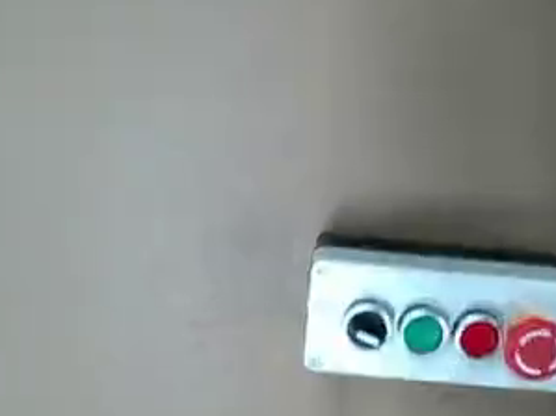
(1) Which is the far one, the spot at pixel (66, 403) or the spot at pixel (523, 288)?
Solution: the spot at pixel (66, 403)
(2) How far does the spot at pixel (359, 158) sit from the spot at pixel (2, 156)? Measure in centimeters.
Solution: 23.5 centimetres
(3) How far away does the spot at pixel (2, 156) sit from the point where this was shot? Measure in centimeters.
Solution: 49.2 centimetres
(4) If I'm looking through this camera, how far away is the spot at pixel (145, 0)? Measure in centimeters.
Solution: 46.2 centimetres
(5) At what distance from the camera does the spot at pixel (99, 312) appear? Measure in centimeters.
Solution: 51.1 centimetres
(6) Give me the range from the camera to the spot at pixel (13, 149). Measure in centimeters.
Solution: 49.0 centimetres
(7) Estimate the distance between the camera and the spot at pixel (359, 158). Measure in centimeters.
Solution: 47.3 centimetres
